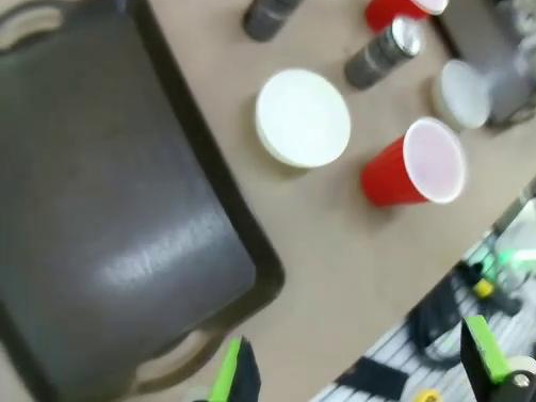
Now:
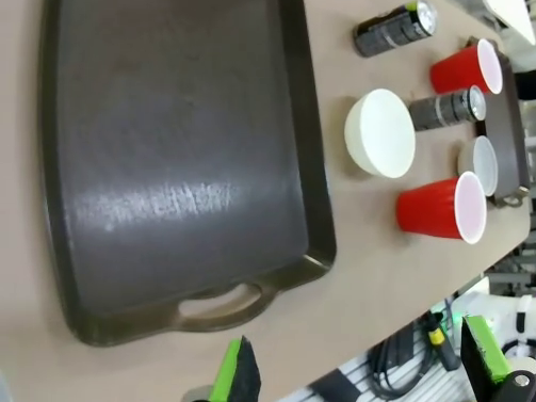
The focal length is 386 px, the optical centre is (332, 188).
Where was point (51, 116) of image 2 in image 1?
out of view
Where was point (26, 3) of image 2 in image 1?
out of view
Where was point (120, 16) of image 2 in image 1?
out of view
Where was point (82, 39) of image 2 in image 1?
out of view
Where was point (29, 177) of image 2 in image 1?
out of view
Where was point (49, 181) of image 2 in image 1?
out of view
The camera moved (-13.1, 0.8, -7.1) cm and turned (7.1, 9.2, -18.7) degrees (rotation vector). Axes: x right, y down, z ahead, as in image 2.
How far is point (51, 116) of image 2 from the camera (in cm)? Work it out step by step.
In image 1: out of view, so can't triangulate
Depth ≈ 24.9 cm
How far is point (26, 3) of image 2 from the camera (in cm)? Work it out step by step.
In image 1: out of view, so can't triangulate
Depth ≈ 21.8 cm
